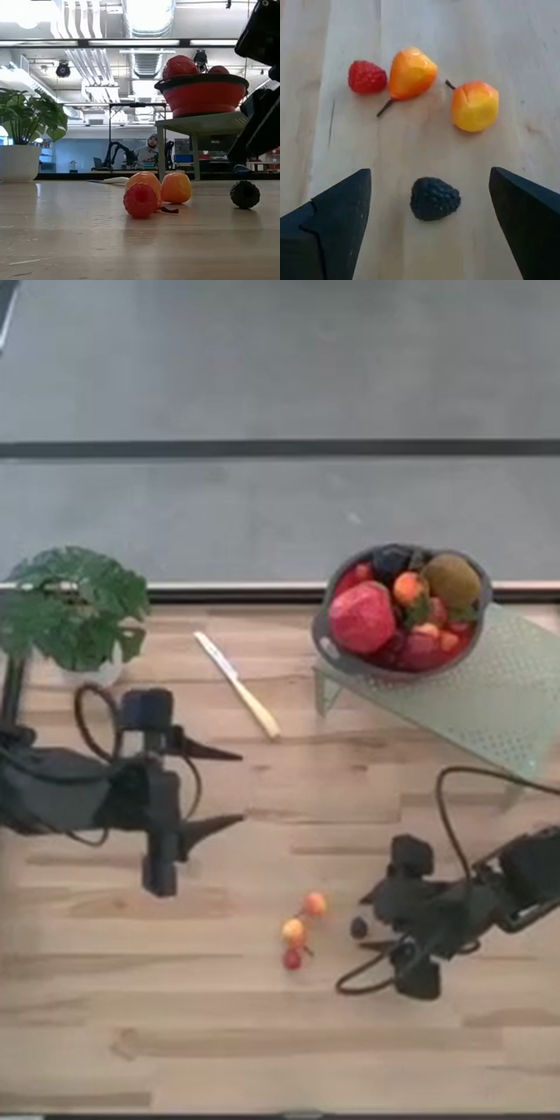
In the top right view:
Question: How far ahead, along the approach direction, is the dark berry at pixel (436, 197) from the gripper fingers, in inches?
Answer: 0.6 in

